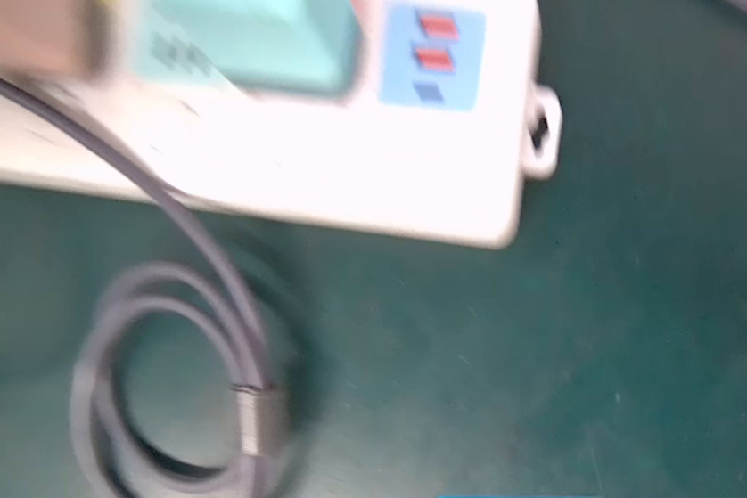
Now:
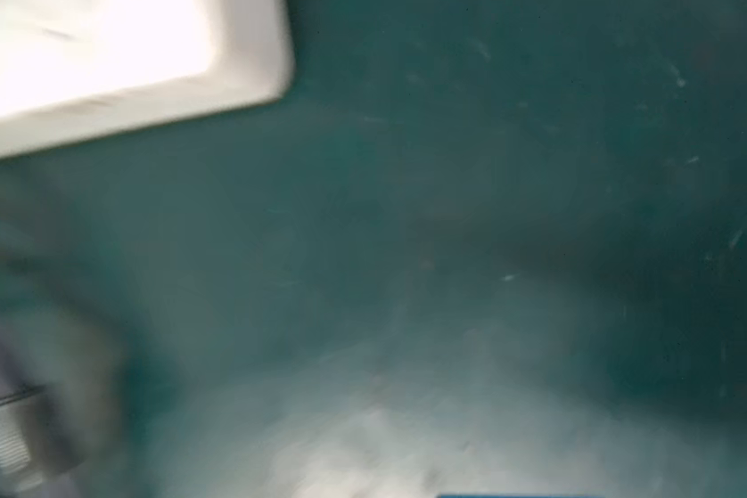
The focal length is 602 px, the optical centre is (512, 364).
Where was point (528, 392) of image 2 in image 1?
[613, 473]
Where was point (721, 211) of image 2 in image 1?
out of view
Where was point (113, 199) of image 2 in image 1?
[350, 268]
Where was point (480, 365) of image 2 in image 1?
[585, 448]
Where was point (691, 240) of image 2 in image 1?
[734, 405]
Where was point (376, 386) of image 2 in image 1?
[509, 444]
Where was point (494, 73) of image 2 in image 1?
[638, 274]
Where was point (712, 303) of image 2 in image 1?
[739, 446]
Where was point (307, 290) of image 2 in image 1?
[477, 368]
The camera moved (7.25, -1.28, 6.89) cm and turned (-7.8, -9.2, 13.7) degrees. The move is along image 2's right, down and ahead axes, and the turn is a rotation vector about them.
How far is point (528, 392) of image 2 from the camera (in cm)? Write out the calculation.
Same point in image 1: (613, 473)
Lens distortion: small, but non-square pixels can throw off triangulation
Depth by eye ≈ 14.6 cm
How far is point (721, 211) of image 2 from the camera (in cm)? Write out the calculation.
Same point in image 1: out of view, so can't triangulate
Depth by eye ≈ 13.1 cm
